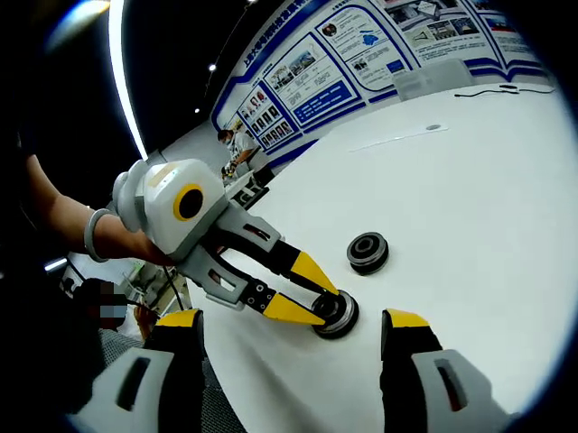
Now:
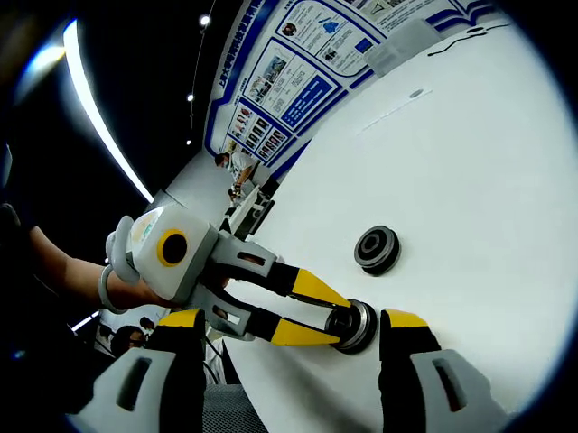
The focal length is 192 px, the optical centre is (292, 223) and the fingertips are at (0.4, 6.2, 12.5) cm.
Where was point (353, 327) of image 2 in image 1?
[338, 314]
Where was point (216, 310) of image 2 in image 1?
[212, 275]
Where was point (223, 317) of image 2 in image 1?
[218, 283]
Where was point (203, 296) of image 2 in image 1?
[201, 258]
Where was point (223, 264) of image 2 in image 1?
[227, 232]
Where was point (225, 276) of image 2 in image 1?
[223, 244]
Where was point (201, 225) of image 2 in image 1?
[219, 189]
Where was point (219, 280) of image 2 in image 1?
[219, 248]
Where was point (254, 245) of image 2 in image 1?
[261, 221]
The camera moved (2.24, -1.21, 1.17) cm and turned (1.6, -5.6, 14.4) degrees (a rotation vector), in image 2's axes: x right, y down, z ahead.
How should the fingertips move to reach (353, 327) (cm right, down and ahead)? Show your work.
Same point in image 1: (338, 314)
Lens distortion: noticeable, but triangulation still works here
Without the rotation = (338, 314) rotated by (-1.6, 5.6, -14.4) degrees = (382, 306)
Disparity in x = 382 - 353 = 29 px
Pixels from centre = 382 - 292 = 90 px
Depth = (focal length × move right - pixels from centre × move ahead) / disparity = (192 × 2.24 - 90 × 1.17) / 29 = (430.08 - 105.3) / 29 = 324.78 / 29 = 11.2 cm
Right of the camera ≈ 4.2 cm
Down from the camera ≈ 7.1 cm
From the fingertips = (right, down, depth) - fingertips = (4.2, 7.1, 11.2) - (0.4, 6.2, 12.5) = (3.8, 0.9, -1.3) cm
Between the fingers? maybe
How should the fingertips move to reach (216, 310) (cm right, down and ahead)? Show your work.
Same point in image 1: (212, 275)
Lens distortion: too large to triangulate
Depth by eye ≈ 13.7 cm
Right of the camera ≈ -6.3 cm
Down from the camera ≈ 7.2 cm
From the fingertips = (right, down, depth) - fingertips = (-6.3, 7.2, 13.7) - (0.4, 6.2, 12.5) = (-6.7, 1.0, 1.2) cm
Between the fingers? no
